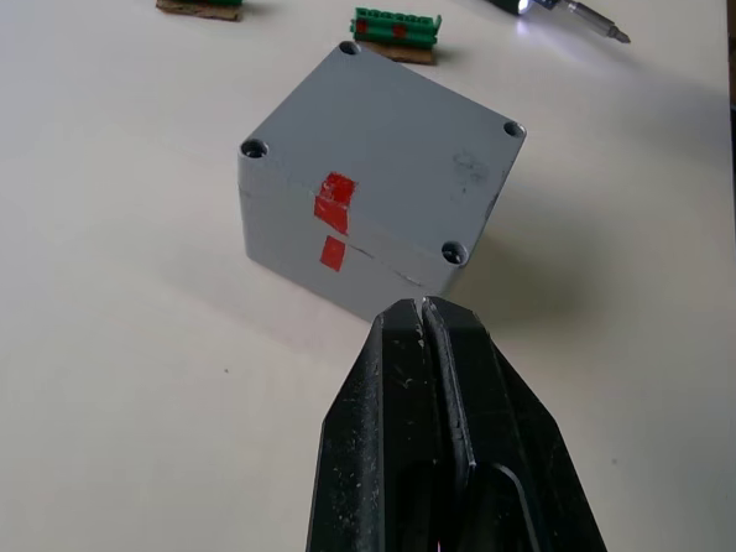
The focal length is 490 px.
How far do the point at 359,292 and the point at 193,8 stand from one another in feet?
0.63

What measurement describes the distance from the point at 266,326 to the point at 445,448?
0.12m

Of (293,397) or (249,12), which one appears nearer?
(293,397)

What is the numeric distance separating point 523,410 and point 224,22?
0.27 meters

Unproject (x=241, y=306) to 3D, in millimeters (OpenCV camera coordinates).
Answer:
(-47, 11, 180)

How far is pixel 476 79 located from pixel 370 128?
0.14m

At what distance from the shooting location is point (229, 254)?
0.624 feet

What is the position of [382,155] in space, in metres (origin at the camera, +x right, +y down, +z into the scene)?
(0.005, -0.038, 0.156)

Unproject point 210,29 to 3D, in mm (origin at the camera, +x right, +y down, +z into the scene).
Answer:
(-82, -129, 254)

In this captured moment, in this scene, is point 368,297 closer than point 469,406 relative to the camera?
No

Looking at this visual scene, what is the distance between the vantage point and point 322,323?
182 millimetres

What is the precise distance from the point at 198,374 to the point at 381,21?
0.20 m

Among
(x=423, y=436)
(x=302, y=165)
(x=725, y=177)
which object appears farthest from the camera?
(x=725, y=177)

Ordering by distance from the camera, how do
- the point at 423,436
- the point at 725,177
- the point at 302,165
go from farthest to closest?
the point at 725,177, the point at 302,165, the point at 423,436

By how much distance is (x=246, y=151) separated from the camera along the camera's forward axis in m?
0.15

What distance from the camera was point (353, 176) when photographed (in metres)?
0.15

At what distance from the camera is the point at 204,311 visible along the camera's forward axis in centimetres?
17.7

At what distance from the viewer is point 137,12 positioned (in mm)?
250

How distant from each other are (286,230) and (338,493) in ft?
0.38

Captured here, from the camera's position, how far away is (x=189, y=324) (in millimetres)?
173

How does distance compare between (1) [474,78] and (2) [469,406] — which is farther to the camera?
(1) [474,78]

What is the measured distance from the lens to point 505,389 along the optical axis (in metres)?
0.07

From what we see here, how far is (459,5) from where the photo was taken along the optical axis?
1.004 feet
